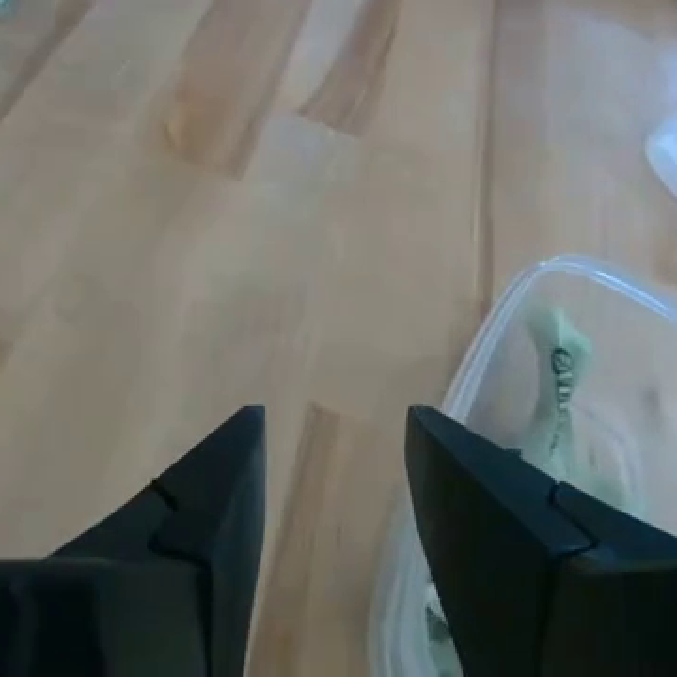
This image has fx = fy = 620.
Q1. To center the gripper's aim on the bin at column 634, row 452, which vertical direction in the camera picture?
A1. down

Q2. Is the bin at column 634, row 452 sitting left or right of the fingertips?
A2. right

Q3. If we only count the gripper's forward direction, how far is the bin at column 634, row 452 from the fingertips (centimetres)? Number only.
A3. 9.2

